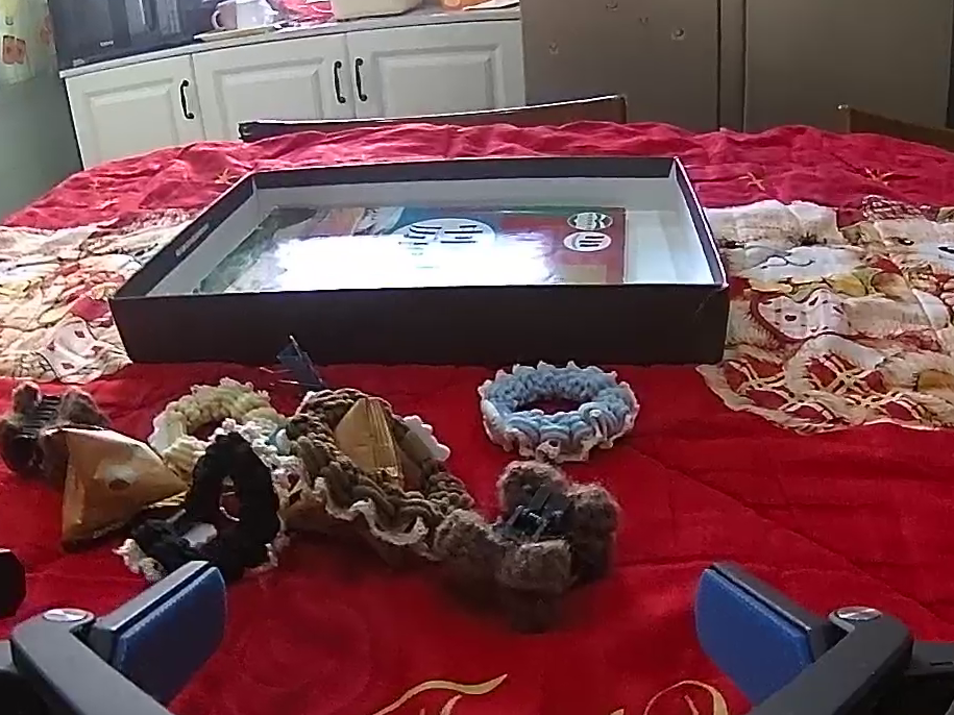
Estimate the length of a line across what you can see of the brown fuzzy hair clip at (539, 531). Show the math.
Actual span ≈ 5.3 cm
Edge pixels: (471, 596), (591, 483)
Span in pixels = √((591 − 471)² + (596 − 483)²) = 165 px
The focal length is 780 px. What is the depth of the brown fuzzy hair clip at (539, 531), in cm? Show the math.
Distance from the camera = focal length × actual span ÷ span in pixels = 780 × 5.3 ÷ 165 = 25.1 cm
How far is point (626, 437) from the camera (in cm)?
31.3
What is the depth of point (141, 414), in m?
0.360
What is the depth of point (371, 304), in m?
0.365
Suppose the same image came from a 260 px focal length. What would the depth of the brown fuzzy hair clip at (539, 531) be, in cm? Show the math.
Distance from the camera = focal length × actual span ÷ span in pixels = 260 × 5.3 ÷ 165 = 8.4 cm
